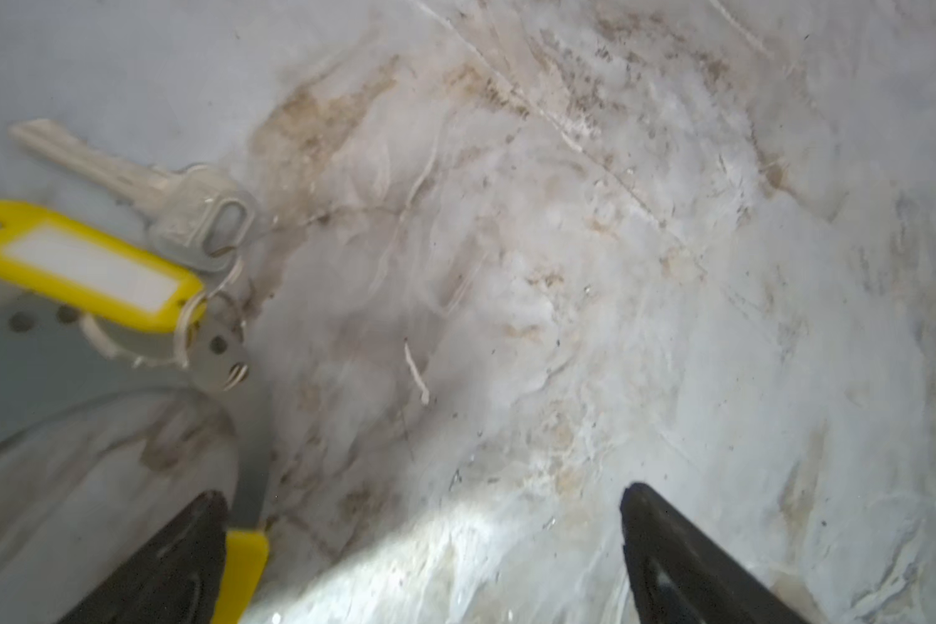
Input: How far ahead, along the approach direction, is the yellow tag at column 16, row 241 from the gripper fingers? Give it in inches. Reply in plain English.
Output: The yellow tag at column 16, row 241: 0.8 inches.
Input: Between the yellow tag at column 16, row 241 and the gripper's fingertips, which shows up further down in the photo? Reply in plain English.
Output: In the photo, the gripper's fingertips appear further down.
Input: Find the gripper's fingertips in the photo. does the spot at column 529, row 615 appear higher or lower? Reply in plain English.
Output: The spot at column 529, row 615 is lower in the photo.
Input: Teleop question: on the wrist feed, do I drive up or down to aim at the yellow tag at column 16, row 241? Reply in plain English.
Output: I'd say up.
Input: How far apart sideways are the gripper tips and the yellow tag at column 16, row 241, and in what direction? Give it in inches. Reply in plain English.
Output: 3.2 inches left, roughly.
